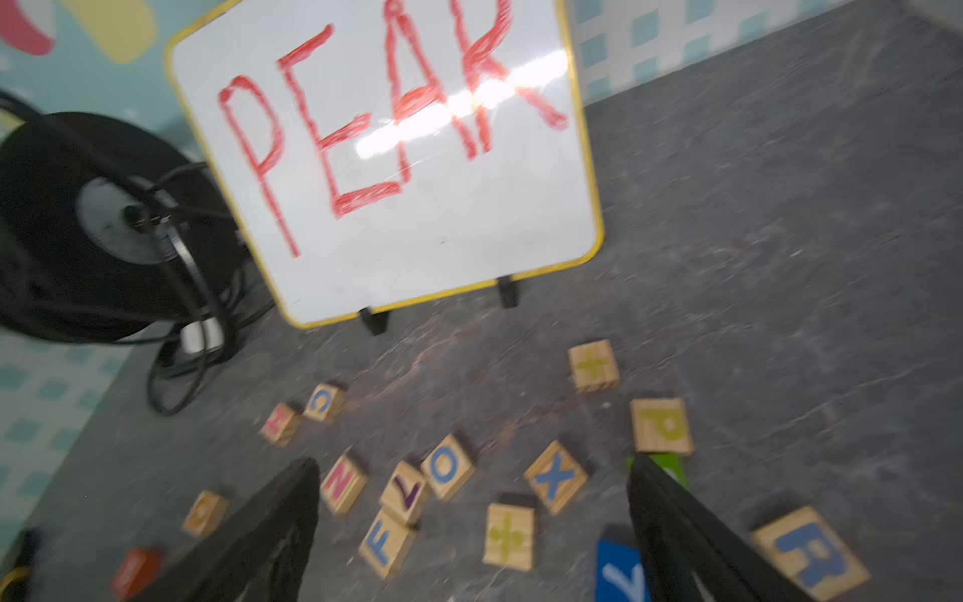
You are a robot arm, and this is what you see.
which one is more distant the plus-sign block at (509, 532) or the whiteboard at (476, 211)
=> the whiteboard
